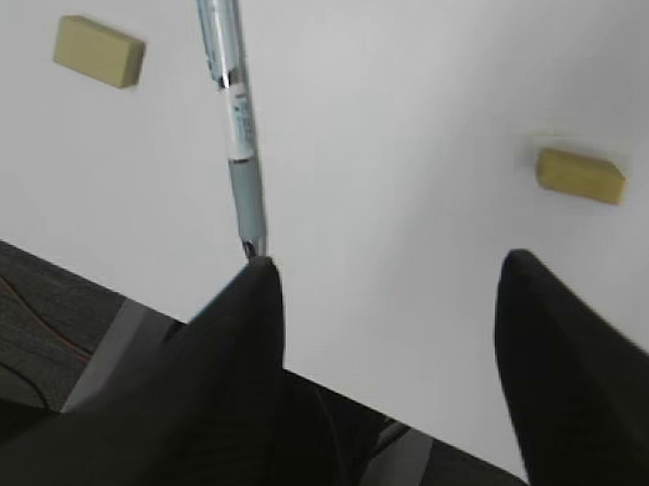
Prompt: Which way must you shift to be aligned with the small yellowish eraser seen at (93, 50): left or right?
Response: My answer: left.

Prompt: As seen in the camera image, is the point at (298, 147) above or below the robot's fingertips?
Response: In the camera image, the point at (298, 147) is above the robot's fingertips.

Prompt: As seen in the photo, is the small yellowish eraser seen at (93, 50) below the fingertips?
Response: No.

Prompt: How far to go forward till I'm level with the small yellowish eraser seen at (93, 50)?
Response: 154 mm from the fingertips.

